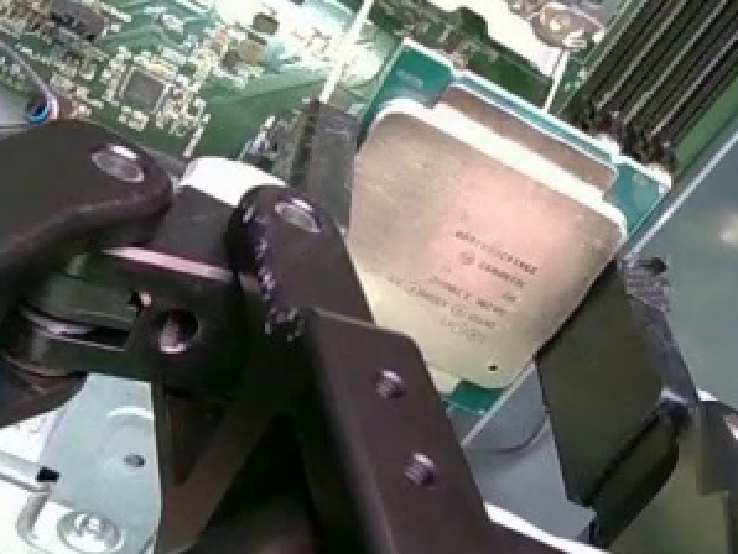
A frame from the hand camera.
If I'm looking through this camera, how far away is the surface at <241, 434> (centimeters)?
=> 9.6cm
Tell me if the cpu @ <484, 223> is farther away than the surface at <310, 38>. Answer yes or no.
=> no
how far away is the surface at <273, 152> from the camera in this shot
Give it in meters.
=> 0.321m
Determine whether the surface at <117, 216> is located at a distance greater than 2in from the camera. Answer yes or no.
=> yes
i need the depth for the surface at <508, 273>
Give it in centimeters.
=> 14.9cm
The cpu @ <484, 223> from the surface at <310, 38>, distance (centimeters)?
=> 16.9cm
